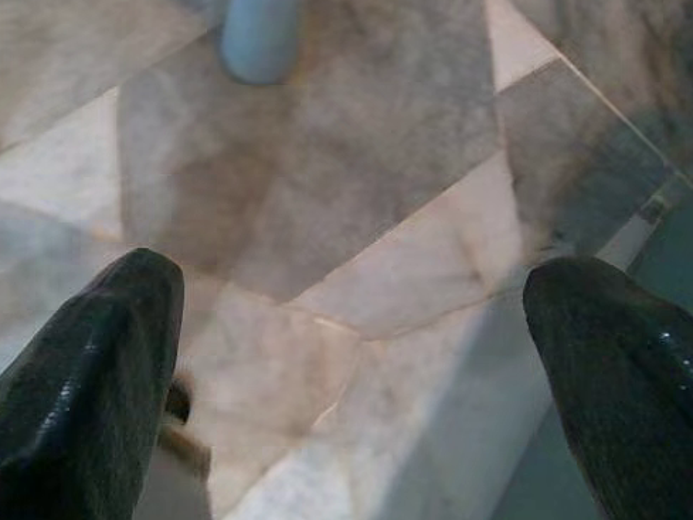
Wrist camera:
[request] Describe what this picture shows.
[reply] Two dark gripper fingers reach over a floor of irregular stone-like pieces, with the rounded end of a blue object at the top.
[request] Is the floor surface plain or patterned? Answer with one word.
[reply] Patterned
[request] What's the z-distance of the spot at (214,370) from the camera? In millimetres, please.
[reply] Approximately 641mm
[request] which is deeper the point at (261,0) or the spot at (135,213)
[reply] The spot at (135,213)
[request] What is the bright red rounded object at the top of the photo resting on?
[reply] It's blue, not red; it's over the floor.
